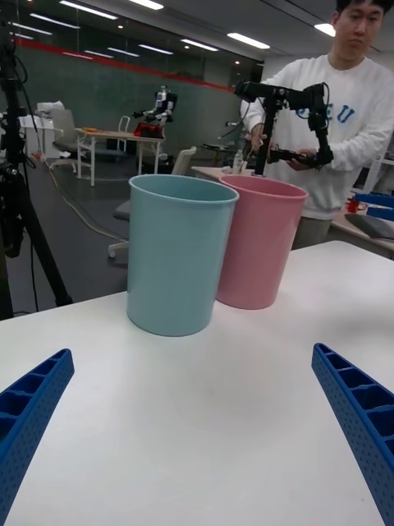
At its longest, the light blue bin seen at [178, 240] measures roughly 24.1 cm.
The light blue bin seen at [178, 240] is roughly 12.8 cm across.
